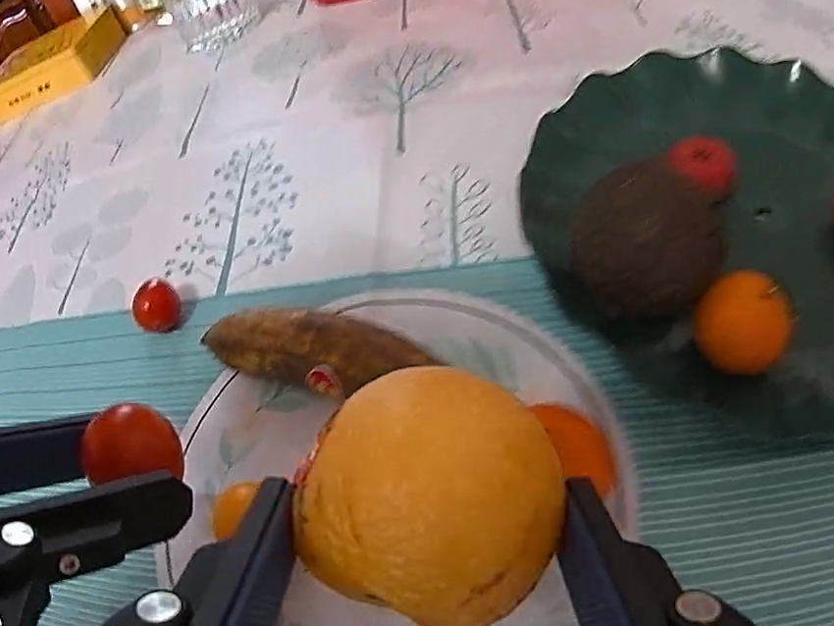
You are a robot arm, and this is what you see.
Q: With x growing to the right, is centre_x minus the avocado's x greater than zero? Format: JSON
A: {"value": "no"}
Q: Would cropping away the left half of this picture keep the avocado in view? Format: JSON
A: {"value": "yes"}
